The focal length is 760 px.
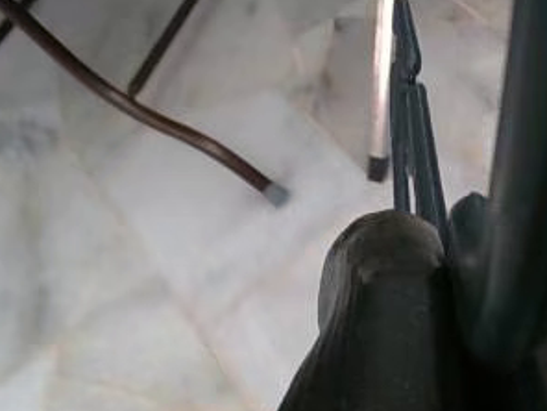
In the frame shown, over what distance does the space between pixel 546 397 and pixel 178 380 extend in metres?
0.809

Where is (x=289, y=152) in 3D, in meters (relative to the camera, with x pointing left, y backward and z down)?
(-0.023, -0.966, -0.067)

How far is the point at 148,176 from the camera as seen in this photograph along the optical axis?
1.000m

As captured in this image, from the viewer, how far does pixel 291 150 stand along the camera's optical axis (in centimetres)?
96.7

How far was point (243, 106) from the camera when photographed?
1030mm

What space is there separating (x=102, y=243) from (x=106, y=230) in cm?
1.8

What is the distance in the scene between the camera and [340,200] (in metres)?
0.905

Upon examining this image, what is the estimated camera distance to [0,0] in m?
0.844

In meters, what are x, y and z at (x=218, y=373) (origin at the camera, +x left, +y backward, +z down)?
(0.056, -0.830, 0.181)

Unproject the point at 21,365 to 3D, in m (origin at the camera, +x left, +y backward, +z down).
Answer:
(0.279, -0.902, 0.181)

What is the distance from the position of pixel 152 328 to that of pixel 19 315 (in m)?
0.169

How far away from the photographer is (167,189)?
0.981m

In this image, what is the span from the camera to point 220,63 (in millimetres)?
1088

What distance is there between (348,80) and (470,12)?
21.0cm

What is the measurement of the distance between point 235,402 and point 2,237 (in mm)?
393

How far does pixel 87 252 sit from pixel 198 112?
0.237m

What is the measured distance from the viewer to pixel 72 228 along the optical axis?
985mm

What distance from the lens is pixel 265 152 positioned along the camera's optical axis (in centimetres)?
97.5
